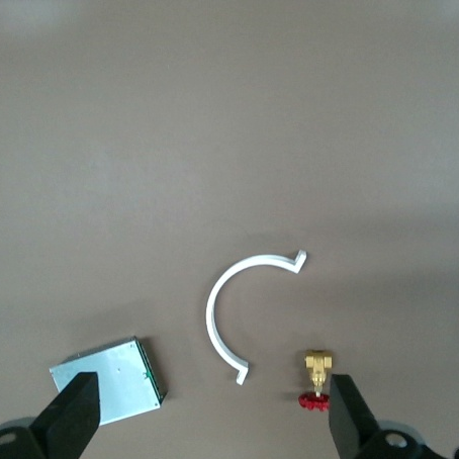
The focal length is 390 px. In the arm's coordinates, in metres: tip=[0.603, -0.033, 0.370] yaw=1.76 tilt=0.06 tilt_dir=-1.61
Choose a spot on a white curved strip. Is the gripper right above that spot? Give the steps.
White curved strip: at (263, 260)
Where the gripper would land: (248, 272)
Gap right in the image: about 0.021 m
Gap up in the image: about 0.019 m
Image right, in the arm's axes = (cos(yaw), sin(yaw)) = (cos(1.76), sin(1.76)) = (-0.188, 0.982)
Image up, in the arm's axes = (-sin(yaw), cos(yaw)) = (-0.982, -0.188)
Move = gap right * image right + gap up * image up = 0.021 * (-0.188, 0.982) + 0.019 * (-0.982, -0.188) = (-0.023, 0.017) m
Target = tip + move = (0.603, -0.033) + (-0.023, 0.017) = (0.580, -0.016) m
Length of the move = sqrt((-0.023)^2 + 0.017^2) = 0.029 m
Lined up (within 0.02 m)? 0.029 >= 0.02, so no
